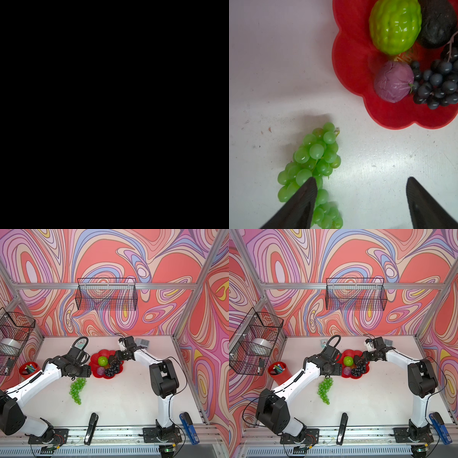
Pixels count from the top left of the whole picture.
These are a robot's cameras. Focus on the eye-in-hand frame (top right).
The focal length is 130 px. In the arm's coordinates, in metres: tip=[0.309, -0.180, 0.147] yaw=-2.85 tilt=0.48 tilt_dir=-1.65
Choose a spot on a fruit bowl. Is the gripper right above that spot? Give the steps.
Fruit bowl: at (350, 59)
Where the gripper would land: (346, 141)
Error right in the image ~ 0.006 m
Error up in the image ~ 0.125 m
Image right, in the arm's axes = (cos(yaw), sin(yaw)) = (cos(-2.85), sin(-2.85)) = (-0.958, -0.287)
Image up, in the arm's axes = (-sin(yaw), cos(yaw)) = (0.287, -0.958)
Move = error right * image right + error up * image up = 0.006 * (-0.958, -0.287) + 0.125 * (0.287, -0.958) = (0.030, -0.121) m
New position = tip + move = (0.309, -0.180) + (0.030, -0.121) = (0.339, -0.301) m
Length of the move = sqrt(0.030**2 + (-0.121)**2) = 0.125 m
Lined up (within 0.02 m)? 0.125 >= 0.02, so no
